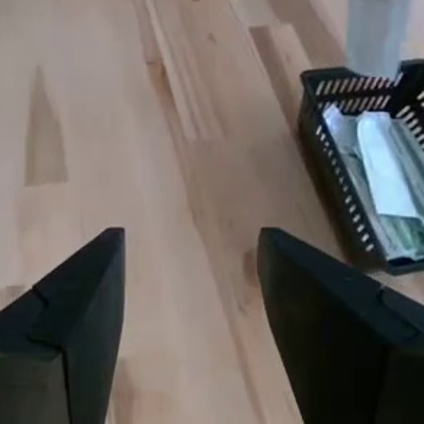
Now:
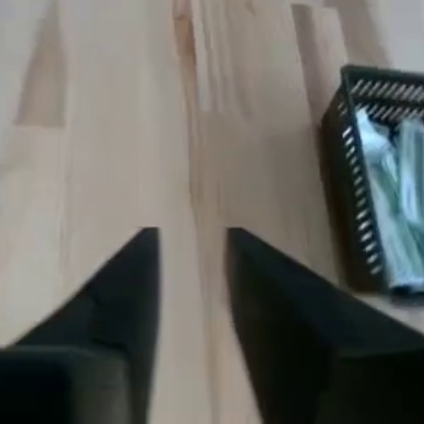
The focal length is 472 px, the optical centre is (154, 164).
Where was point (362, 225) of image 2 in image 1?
[351, 209]
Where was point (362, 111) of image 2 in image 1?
[332, 107]
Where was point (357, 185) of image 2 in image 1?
[338, 174]
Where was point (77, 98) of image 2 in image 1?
[75, 152]
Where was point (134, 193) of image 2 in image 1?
[142, 225]
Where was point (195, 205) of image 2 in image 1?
[199, 224]
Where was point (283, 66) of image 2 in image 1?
[253, 84]
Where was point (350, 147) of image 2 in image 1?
[325, 142]
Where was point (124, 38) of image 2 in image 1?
[106, 92]
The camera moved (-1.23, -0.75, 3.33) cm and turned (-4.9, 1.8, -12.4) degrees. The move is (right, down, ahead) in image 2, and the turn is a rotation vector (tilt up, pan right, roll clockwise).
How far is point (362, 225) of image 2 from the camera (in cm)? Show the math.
Match in image 1: (351, 209)
Lens distortion: small
With the camera's turn undone = (351, 209) rotated by (4.9, -1.8, 12.4) degrees = (323, 207)
Parallax in x = 323 - 362 = -39 px
Pixels from centre = 323 - 154 = 169 px
Depth = (focal length * move right - pixels from centre * move ahead) / parallax = (472 * (-1.23) - 169 * 3.33) / (-39) = (-580.56 - 562.77) / (-39) = -1143.33 / (-39) = 29.3 cm
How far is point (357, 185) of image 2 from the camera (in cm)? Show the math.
Match in image 1: (338, 174)
Lens distortion: small
With the camera's turn undone = (338, 174) rotated by (4.9, -1.8, 12.4) degrees = (319, 171)
Parallax in x = 319 - 357 = -38 px
Pixels from centre = 319 - 154 = 165 px
Depth = (focal length * move right - pixels from centre * move ahead) / parallax = (472 * (-1.23) - 165 * 3.33) / (-38) = (-580.56 - 549.45) / (-38) = -1130.01 / (-38) = 29.7 cm
